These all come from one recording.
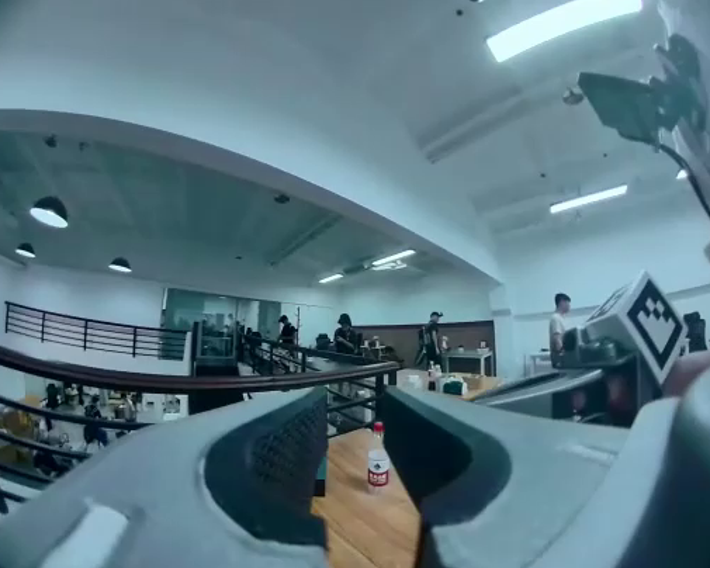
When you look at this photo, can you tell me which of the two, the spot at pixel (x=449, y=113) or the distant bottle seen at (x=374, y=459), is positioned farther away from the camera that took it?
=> spot at pixel (x=449, y=113)
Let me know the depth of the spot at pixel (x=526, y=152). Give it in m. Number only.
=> 2.24
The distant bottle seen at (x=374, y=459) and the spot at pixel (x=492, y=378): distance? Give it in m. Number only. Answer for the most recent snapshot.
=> 1.86
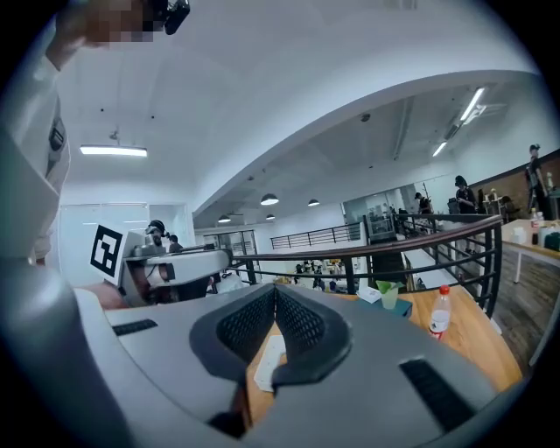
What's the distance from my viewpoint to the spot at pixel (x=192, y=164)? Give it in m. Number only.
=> 3.28
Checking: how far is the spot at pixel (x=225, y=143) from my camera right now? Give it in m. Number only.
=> 2.08
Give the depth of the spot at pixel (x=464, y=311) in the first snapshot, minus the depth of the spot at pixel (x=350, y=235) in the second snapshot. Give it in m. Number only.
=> -1.25
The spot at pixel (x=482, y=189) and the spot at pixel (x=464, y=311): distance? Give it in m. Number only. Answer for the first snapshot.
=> 2.88
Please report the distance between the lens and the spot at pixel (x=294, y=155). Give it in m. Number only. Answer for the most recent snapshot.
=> 4.09
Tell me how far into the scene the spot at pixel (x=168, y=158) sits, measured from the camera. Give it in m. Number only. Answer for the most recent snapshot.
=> 2.78
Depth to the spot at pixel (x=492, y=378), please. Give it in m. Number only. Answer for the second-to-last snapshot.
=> 1.76
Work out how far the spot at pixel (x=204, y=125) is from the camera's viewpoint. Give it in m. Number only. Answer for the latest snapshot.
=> 2.31
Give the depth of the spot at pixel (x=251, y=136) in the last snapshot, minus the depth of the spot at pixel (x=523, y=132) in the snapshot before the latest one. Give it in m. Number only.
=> -0.35
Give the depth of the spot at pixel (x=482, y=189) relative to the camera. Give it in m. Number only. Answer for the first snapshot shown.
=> 3.16
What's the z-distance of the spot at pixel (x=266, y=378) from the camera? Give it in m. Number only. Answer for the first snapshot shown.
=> 0.99
